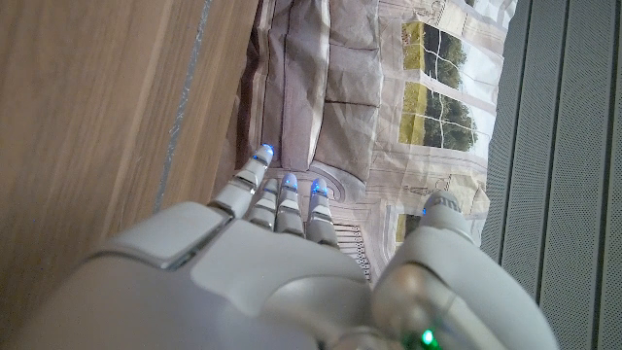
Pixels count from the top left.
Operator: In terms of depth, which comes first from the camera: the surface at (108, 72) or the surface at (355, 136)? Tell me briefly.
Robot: The surface at (108, 72) sits closer.
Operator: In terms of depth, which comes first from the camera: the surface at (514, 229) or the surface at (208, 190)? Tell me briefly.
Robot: The surface at (208, 190) sits closer.
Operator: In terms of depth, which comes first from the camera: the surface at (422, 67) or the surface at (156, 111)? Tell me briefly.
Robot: The surface at (156, 111) sits closer.
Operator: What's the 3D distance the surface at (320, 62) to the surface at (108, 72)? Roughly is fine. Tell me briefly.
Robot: Around 48 centimeters.
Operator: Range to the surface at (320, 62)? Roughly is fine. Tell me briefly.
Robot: Somewhere near 57 centimeters.
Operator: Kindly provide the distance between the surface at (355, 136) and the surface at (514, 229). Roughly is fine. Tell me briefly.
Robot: Around 124 centimeters, point to point.
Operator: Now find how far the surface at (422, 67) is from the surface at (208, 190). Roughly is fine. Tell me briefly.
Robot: My estimate is 63 centimeters.
